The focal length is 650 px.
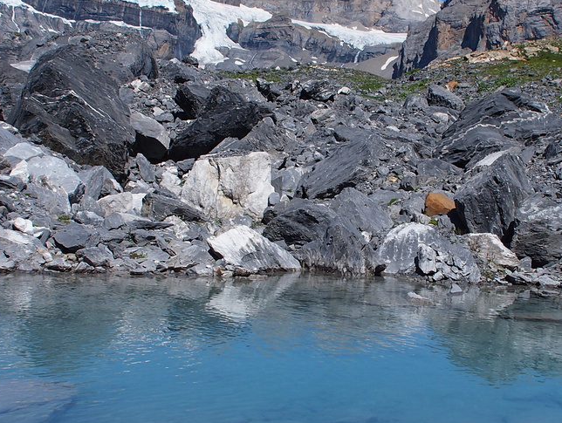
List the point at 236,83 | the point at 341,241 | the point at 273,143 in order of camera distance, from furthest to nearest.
1. the point at 236,83
2. the point at 273,143
3. the point at 341,241

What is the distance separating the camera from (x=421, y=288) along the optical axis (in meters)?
18.5

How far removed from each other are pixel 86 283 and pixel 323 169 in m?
10.6

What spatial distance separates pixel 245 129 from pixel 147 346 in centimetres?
1606

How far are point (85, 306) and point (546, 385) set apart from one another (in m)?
9.60

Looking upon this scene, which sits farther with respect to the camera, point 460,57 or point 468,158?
point 460,57

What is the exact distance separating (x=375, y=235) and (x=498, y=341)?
8454 mm

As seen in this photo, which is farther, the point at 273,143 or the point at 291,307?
the point at 273,143

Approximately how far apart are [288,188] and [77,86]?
8.57 meters

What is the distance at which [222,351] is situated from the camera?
11.6 meters

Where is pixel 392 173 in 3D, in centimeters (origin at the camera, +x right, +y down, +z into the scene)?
(448, -149, 2545)

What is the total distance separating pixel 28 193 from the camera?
20.6 metres

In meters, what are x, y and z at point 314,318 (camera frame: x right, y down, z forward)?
(0.79, 2.41, 14.45)

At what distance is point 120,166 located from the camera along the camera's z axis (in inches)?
953

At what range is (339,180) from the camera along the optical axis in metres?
23.6

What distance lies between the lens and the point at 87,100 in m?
24.3

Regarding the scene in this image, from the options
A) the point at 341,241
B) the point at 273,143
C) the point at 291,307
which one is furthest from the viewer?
the point at 273,143

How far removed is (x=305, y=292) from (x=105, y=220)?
706 cm

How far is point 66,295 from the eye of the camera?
15439mm

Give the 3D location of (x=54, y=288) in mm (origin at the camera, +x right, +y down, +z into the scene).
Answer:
(-5433, 1867, 16157)

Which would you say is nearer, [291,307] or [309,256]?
[291,307]

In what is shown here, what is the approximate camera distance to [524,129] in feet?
93.7

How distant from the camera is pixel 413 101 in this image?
117ft
